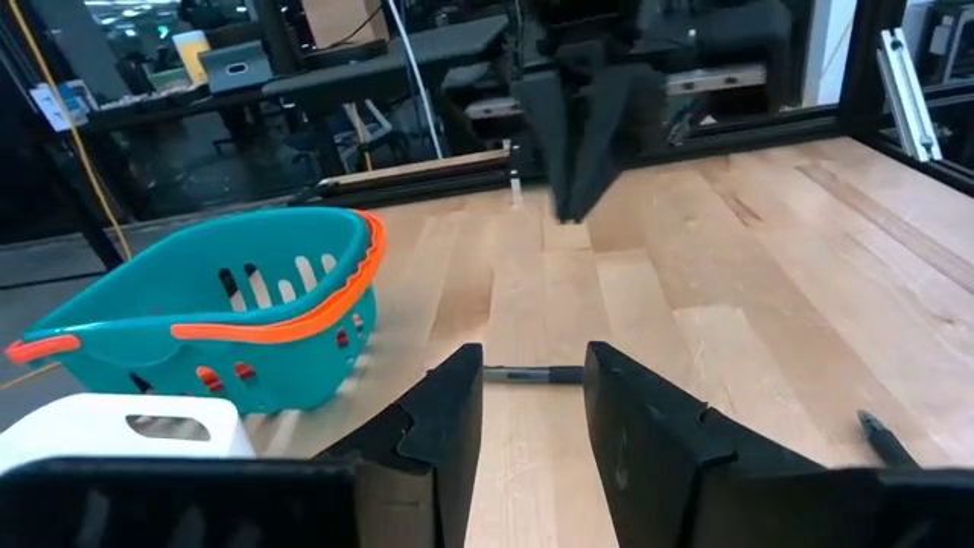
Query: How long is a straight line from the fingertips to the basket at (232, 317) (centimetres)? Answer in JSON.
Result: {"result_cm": 23.7}
